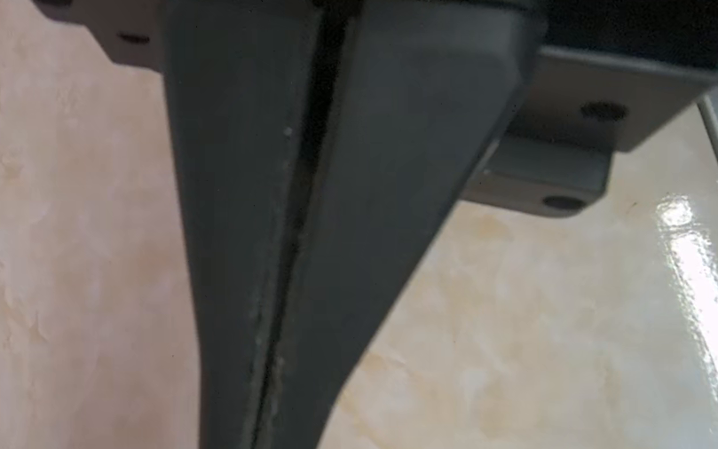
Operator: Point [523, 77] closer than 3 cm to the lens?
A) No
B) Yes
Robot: A) No
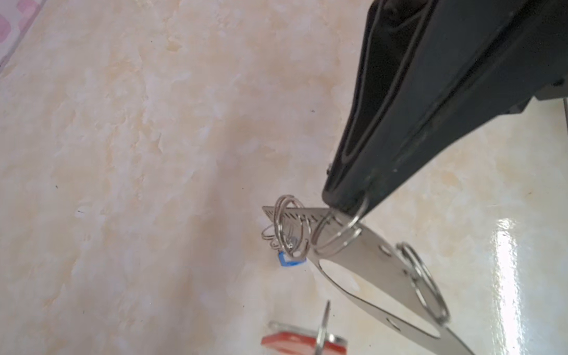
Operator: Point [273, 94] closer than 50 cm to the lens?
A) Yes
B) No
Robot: A) Yes
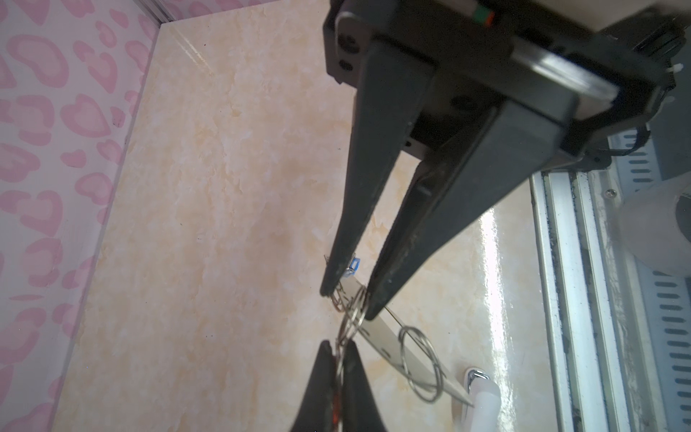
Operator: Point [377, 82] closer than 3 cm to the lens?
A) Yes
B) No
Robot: B) No
